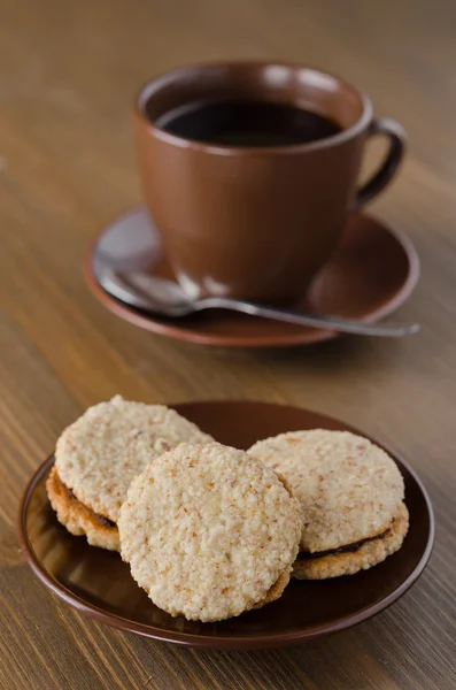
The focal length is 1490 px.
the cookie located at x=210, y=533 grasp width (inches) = 2.2
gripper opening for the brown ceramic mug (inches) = 4.0
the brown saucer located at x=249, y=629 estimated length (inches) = 5.0
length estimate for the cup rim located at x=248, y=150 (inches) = 3.9
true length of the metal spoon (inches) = 5.3
